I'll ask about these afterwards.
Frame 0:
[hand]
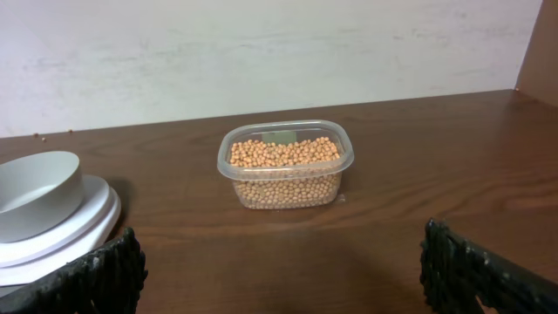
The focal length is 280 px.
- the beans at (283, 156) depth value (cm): 36.7
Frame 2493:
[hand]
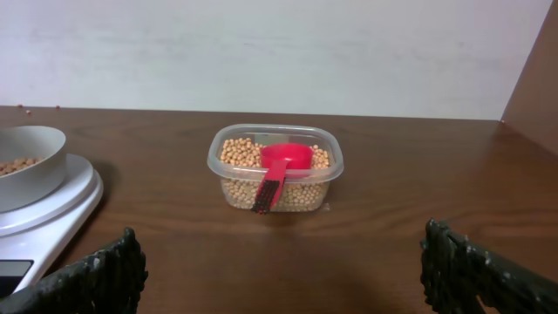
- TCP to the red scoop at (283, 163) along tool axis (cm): 21.0
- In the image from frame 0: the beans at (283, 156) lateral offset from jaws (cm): right 0.8
